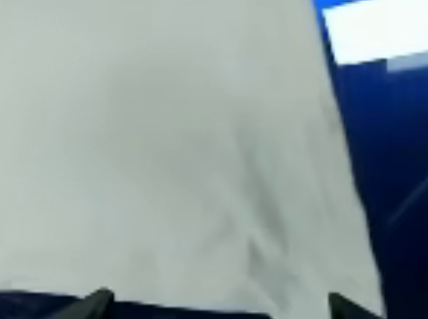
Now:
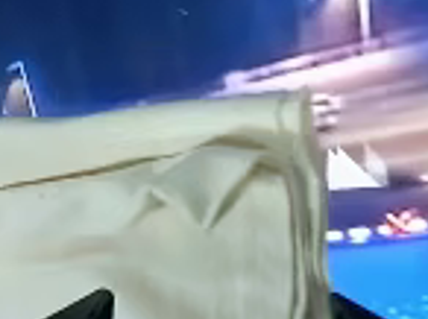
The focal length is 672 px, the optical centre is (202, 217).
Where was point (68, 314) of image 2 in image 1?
on the gripper
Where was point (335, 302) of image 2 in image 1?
on the gripper
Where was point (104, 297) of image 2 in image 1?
on the gripper
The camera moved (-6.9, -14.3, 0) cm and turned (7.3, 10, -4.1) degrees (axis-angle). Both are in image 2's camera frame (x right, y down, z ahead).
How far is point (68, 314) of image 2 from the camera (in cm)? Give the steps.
In image 1: it moves with the camera, so can't triangulate
Estimated depth ≈ 14.4 cm
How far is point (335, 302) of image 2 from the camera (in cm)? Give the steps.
In image 1: it moves with the camera, so can't triangulate
Estimated depth ≈ 16.0 cm
